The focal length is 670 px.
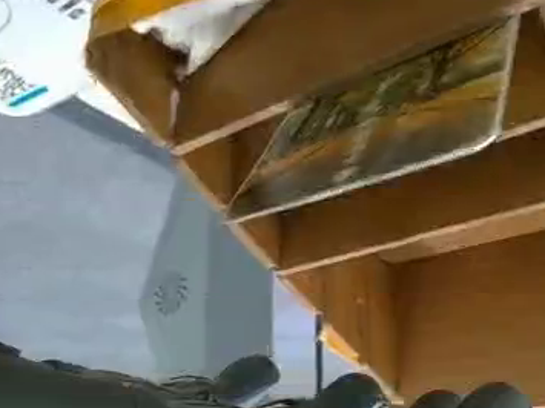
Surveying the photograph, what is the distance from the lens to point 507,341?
0.222 meters

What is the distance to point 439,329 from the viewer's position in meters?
0.239

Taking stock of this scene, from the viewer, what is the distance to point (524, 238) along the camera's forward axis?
0.760 ft

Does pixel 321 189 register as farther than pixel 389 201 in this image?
No

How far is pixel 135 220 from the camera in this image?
2.351 m

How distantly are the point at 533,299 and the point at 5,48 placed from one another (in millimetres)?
193

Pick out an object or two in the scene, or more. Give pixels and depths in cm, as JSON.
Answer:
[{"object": "card", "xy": [376, 118], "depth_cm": 12.5}]

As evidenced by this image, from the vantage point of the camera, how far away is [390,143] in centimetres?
11.4

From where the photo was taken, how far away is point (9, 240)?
252.7 cm

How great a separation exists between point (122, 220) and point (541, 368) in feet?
7.292

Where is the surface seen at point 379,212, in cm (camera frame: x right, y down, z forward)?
(3.1, 0.3, 18.8)

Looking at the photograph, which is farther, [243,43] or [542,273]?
[542,273]

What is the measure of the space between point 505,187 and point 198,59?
0.085 m

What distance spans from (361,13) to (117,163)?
1.884 metres

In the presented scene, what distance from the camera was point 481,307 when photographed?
0.764 ft

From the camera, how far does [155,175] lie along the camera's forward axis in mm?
2041

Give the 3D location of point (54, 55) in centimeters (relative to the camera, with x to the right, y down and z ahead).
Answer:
(-7.1, -4.8, 22.8)
